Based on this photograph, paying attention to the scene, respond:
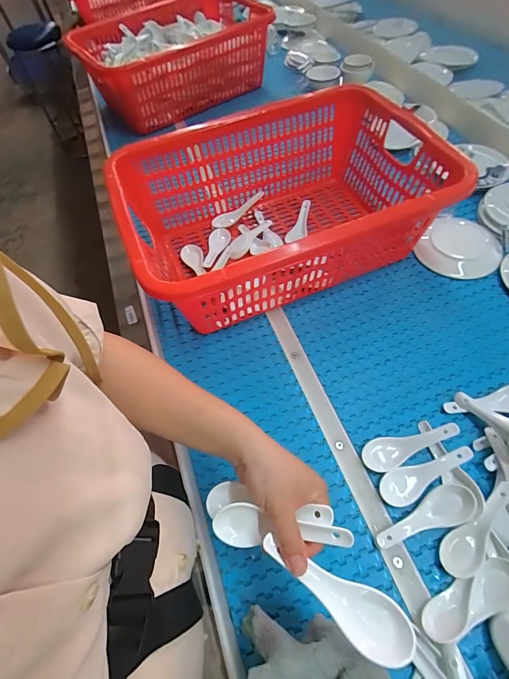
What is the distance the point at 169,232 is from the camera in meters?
0.712

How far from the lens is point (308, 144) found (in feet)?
2.286

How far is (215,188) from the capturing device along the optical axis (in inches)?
27.34

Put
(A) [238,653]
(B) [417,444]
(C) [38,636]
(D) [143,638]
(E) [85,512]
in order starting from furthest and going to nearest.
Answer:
1. (B) [417,444]
2. (A) [238,653]
3. (D) [143,638]
4. (E) [85,512]
5. (C) [38,636]

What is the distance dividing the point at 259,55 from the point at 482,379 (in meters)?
1.093

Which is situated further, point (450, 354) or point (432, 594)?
point (450, 354)

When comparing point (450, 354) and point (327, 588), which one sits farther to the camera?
point (450, 354)

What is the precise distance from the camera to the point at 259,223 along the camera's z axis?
0.717 m

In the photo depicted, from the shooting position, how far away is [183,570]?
0.298m

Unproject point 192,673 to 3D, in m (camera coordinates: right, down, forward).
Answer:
(-0.053, 0.285, 0.291)

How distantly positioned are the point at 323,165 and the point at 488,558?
742mm

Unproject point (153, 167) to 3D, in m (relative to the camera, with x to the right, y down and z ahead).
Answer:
(-0.187, -0.316, 0.626)

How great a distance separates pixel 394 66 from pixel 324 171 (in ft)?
1.507

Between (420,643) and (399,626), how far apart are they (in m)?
0.160

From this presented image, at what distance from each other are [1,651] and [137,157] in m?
0.663

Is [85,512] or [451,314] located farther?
[451,314]

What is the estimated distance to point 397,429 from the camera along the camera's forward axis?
0.483m

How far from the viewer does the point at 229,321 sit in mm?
580

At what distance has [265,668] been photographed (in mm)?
274

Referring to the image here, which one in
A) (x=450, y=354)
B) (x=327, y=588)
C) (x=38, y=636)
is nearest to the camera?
(x=38, y=636)

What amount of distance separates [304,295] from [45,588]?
1.727 ft

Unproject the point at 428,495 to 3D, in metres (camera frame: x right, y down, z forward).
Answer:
(0.216, 0.194, 0.422)

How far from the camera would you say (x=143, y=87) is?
865mm
